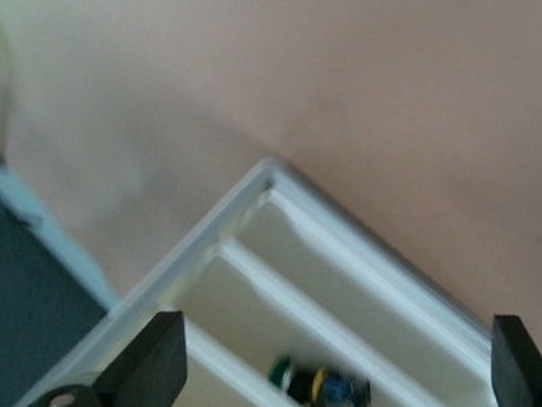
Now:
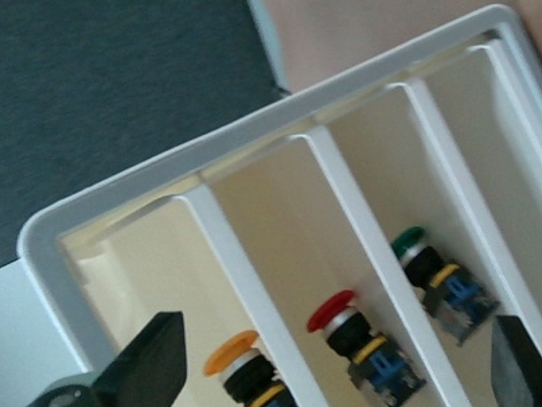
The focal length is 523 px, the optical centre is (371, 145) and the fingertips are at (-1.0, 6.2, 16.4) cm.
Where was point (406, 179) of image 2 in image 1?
[257, 322]
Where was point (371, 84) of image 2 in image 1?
[195, 260]
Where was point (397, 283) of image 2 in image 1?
out of view
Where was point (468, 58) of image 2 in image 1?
[262, 208]
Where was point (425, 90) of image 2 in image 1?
[240, 246]
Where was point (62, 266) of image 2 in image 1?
out of view
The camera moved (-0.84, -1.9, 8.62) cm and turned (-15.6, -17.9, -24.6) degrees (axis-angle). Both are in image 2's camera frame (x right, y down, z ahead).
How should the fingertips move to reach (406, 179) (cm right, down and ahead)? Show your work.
Match in image 1: (257, 322)
Lens distortion: small
Corrected for the turn = (257, 322) rotated by (15.6, 17.9, 24.6) degrees = (390, 149)
Shift in y = 149 - 179 = -30 px
Pixels from centre = 149 - 145 = 4 px
Depth = (focal length · move down - pixels from centre · move ahead) / shift = (523 · (-1.9) - 4 · 8.62) / (-30) = (-993.7 - 34.48) / (-30) = -1028.18 / (-30) = 34.3 cm
Right of the camera = (x - centre x) · depth / focal length = (406 - 371) · 34.3 / 523 = 2.3 cm
Down from the camera = (y - centre y) · depth / focal length = (179 - 145) · 34.3 / 523 = 2.2 cm
From the fingertips = (right, down, depth) - fingertips = (2.3, 2.2, 34.3) - (-1.0, 6.2, 16.4) = (3.3, -4.0, 17.9) cm
Between the fingers? no
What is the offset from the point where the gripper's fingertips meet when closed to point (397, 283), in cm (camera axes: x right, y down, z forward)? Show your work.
Match in image 1: out of view, so can't triangulate
Depth ≈ 27.2 cm
Right of the camera = (x - centre x) · depth / focal length = (397 - 371) · 27.2 / 523 = 1.4 cm
Down from the camera = (y - centre y) · depth / focal length = (283 - 145) · 27.2 / 523 = 7.2 cm
From the fingertips = (right, down, depth) - fingertips = (1.4, 7.2, 27.2) - (-1.0, 6.2, 16.4) = (2.4, 1.0, 10.8) cm
Between the fingers? no
